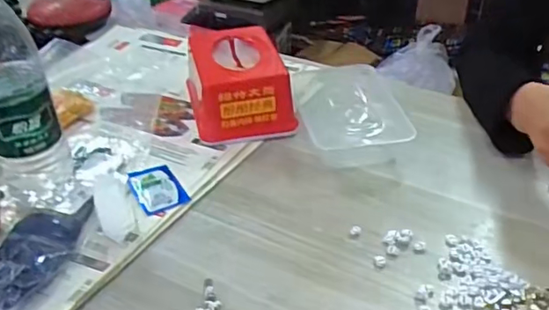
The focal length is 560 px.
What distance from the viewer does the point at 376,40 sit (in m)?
1.94

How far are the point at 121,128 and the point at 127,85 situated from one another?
0.09 m

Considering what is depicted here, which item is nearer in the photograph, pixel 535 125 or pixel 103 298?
pixel 103 298

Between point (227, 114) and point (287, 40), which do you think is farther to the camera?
point (287, 40)

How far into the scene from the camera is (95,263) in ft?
1.53

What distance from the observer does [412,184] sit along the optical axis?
22.35 inches

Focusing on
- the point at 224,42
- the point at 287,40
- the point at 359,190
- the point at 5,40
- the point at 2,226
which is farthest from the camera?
the point at 287,40

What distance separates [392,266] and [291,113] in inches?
8.51

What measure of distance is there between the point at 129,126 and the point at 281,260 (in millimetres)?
255

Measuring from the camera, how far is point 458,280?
46.5 cm

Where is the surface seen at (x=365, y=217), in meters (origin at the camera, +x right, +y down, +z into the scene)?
(0.085, 0.059, 0.524)

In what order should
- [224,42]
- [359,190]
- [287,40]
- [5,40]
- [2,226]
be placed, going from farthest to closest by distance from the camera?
[287,40] → [224,42] → [359,190] → [2,226] → [5,40]

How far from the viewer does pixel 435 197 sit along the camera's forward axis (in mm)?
552

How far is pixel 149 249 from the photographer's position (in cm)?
48.9

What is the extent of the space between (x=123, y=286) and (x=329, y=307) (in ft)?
0.55

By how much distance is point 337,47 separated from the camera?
1.90m

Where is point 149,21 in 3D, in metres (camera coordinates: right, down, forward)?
(-0.408, -0.434, 1.831)

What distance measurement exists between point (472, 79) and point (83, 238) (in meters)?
0.49

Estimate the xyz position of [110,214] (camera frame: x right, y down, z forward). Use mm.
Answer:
(-146, 53, 502)

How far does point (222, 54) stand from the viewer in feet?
2.11

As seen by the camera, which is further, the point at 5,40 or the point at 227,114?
the point at 227,114

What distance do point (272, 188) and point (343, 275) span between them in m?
0.13

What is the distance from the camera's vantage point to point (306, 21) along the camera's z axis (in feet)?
6.13
